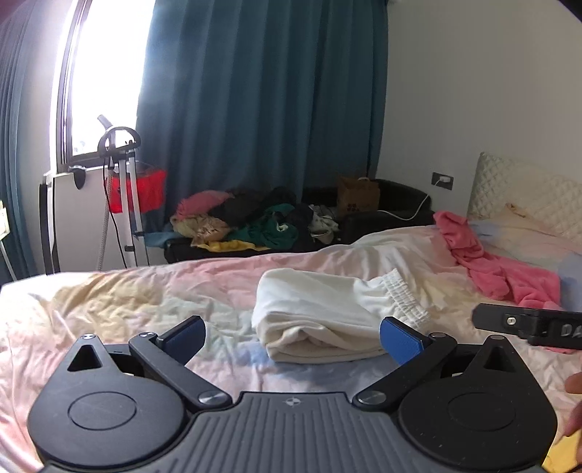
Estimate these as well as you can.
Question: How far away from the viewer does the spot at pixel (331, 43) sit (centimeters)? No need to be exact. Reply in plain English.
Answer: The distance from the camera to the spot at pixel (331, 43) is 154cm.

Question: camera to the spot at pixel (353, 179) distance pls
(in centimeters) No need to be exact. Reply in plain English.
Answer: Relative to the camera, the spot at pixel (353, 179) sits at a depth of 180cm.

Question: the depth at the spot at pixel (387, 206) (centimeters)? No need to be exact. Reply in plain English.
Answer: The spot at pixel (387, 206) appears at a camera distance of 178cm.

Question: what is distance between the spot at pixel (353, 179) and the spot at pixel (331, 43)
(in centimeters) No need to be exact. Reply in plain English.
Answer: distance from the spot at pixel (353, 179) to the spot at pixel (331, 43) is roughly 107cm

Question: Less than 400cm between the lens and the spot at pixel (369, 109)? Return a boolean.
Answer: True

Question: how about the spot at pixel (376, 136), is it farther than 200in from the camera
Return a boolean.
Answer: False

